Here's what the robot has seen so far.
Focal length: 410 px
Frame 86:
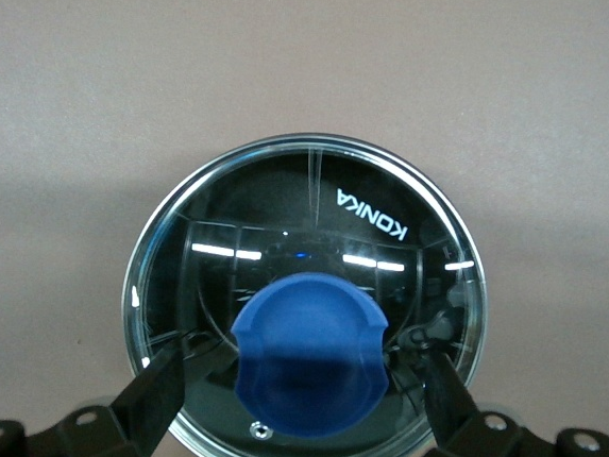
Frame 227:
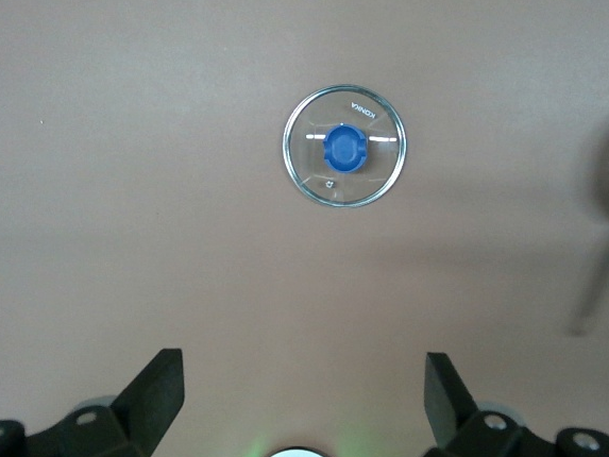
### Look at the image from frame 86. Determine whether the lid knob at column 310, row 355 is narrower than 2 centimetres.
no

